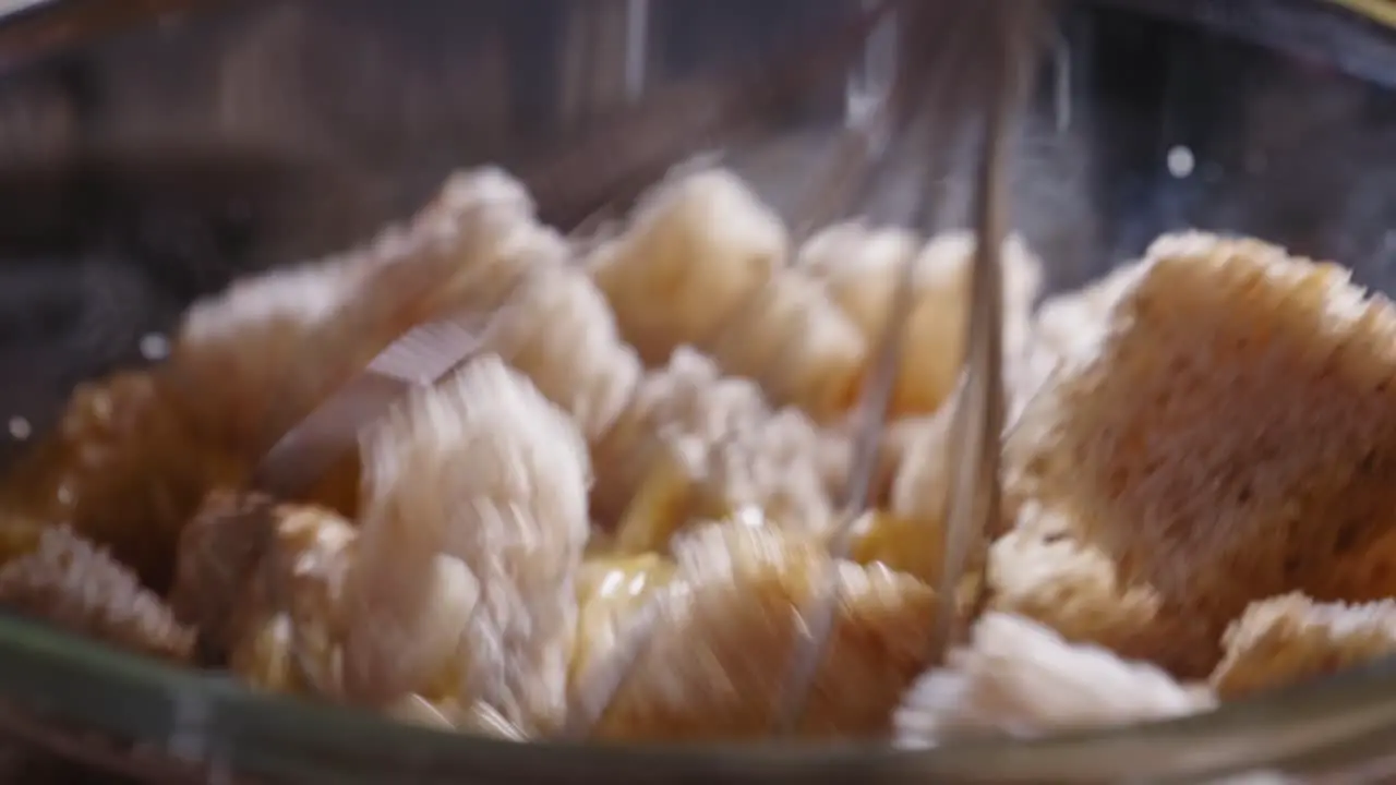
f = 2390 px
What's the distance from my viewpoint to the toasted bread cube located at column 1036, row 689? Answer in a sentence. The range from the camera to the toasted bread cube located at column 1036, row 689 is 26.9 cm.
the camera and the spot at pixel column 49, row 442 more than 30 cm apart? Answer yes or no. yes
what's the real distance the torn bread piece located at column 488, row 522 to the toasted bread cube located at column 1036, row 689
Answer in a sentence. Measured point to point, the torn bread piece located at column 488, row 522 and the toasted bread cube located at column 1036, row 689 are 8.6 cm apart.
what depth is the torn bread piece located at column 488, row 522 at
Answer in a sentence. The distance from the camera to the torn bread piece located at column 488, row 522 is 32.2 cm.
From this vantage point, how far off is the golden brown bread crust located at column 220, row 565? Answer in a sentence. The distance from the camera to the golden brown bread crust located at column 220, row 565 is 35.0 cm.
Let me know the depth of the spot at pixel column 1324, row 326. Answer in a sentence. The depth of the spot at pixel column 1324, row 326 is 32.8 cm.
